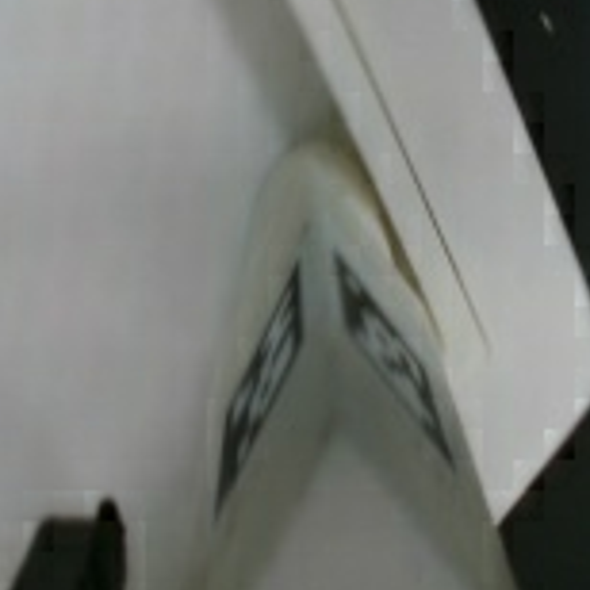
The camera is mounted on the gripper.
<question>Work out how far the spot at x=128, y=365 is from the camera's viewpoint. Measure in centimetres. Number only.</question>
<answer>15.4</answer>
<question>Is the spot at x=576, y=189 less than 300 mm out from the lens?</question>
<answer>Yes.</answer>
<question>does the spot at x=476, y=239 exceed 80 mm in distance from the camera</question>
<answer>Yes.</answer>
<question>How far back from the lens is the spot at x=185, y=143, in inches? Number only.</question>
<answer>5.6</answer>
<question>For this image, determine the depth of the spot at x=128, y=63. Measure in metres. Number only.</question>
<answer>0.139</answer>
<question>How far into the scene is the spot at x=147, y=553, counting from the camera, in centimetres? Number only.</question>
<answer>16.5</answer>
